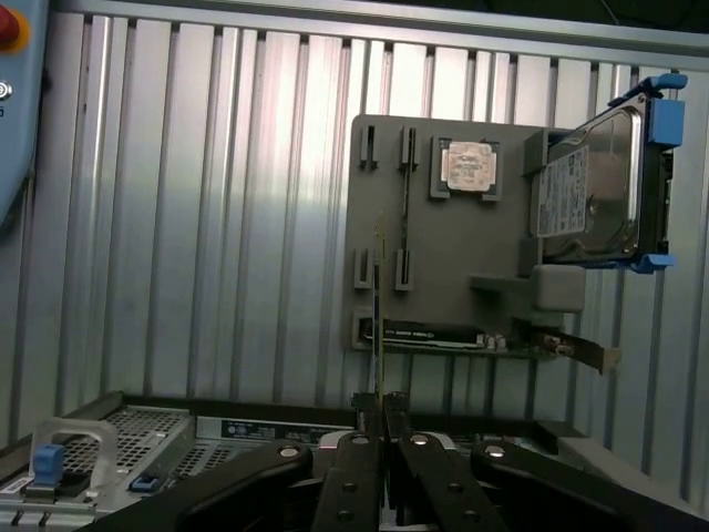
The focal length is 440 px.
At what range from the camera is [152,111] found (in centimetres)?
40.2

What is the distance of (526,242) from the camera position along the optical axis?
1.273 ft

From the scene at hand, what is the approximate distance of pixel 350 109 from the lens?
1.335 feet

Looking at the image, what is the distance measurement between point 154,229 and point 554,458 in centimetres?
40.0

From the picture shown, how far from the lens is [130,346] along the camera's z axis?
39.9 cm

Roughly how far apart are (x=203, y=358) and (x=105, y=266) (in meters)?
0.123

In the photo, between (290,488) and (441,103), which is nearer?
(290,488)

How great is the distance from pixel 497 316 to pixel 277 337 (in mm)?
203

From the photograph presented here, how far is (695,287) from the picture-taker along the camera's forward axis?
41.8 centimetres

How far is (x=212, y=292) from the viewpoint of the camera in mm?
402

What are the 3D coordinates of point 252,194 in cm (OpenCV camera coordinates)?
(-9.4, -7.1, 40.4)

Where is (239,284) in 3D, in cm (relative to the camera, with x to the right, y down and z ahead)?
(-10.5, 1.2, 40.3)

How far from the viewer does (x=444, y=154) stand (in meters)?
0.390

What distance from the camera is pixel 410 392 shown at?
40.5 cm

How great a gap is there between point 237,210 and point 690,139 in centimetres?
44.1

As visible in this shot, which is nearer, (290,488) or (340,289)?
(290,488)

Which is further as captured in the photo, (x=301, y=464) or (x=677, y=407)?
(x=677, y=407)

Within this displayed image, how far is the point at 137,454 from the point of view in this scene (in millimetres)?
300

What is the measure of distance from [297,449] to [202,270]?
0.329 m

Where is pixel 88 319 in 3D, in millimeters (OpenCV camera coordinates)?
(-244, 44, 398)

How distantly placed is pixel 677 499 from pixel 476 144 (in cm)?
29.4
